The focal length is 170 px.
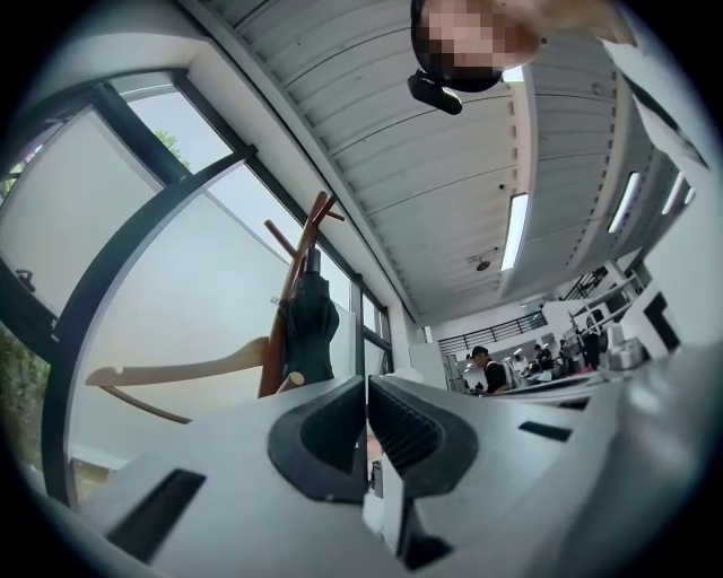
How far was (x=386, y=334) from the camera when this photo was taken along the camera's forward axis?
8.212 feet

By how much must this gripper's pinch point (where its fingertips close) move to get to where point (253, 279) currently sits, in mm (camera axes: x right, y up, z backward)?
(-626, 107, -751)

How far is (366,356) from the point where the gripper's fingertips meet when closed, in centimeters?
184.1

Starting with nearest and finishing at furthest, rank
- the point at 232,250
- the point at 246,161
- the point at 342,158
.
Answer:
1. the point at 232,250
2. the point at 246,161
3. the point at 342,158

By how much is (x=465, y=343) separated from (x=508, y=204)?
364.2 cm

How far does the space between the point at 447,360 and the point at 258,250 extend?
2841mm

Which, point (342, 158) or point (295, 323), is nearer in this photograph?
point (295, 323)

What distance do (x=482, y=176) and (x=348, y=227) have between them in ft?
5.02

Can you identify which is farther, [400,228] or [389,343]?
[389,343]

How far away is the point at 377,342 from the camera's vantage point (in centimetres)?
209.5

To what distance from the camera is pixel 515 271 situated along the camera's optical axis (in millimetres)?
2439

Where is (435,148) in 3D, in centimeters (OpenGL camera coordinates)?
(65.7, 129.0, -123.0)

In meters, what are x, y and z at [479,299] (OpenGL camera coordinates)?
(2.374, -0.221, -3.101)

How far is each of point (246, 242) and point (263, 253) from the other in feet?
0.42

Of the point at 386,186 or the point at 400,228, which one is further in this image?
the point at 400,228

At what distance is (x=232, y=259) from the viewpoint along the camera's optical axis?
0.76 meters

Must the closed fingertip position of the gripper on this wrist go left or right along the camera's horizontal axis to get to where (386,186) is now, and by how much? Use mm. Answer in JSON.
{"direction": "right", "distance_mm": 227}

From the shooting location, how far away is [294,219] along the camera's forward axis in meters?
1.39

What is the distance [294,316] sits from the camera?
0.22 metres

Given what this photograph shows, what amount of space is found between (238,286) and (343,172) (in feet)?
4.51

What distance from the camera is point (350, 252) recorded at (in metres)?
1.86

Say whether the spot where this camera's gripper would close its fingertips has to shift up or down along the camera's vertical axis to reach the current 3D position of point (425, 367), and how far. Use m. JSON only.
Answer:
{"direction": "down", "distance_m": 0.966}

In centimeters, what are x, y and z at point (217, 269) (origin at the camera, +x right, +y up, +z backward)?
(-70.8, 9.6, -67.5)

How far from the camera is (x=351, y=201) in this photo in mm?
1486

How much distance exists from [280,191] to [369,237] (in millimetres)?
1004

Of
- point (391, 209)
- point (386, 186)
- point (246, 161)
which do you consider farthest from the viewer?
point (391, 209)

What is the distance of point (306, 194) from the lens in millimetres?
1312
